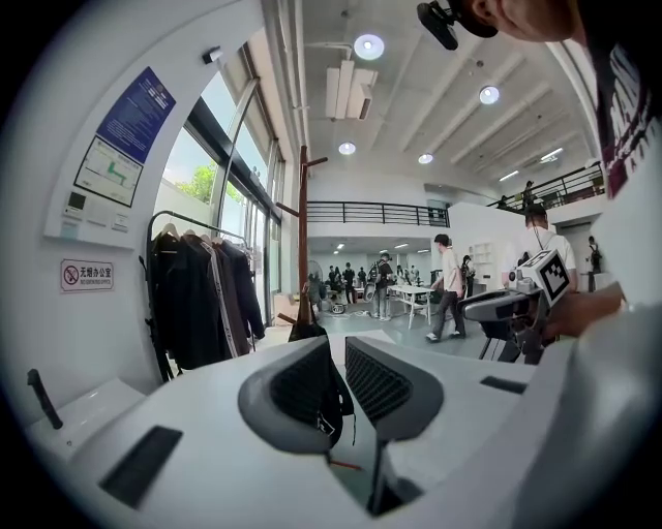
what is distance of the spot at [250, 181] to the camera
Roughly is fine. Answer in a sentence. From where the picture was taken, the spot at [250, 181] is about 2.1 metres away.
How much further from the camera does the spot at [313, 228] appear to be than the spot at [240, 196]? Roughly is fine. Answer in a sentence. Subtracting the depth of the spot at [240, 196] from that of the spot at [313, 228] gives 3.3 metres.
distance from camera to the spot at [378, 173]? Roughly is fine. Tell me briefly. The spot at [378, 173] sits 5.2 metres from the camera.
Where along the depth axis is the spot at [464, 199], counting from the camera? Roughly is fine. Tell me briefly. The spot at [464, 199] sits 5.1 metres from the camera.
Estimate how far from the lens the spot at [247, 215] is. Roughly is fine. Answer in a sentence. The estimated depth of the spot at [247, 215] from the camera is 2.2 metres.
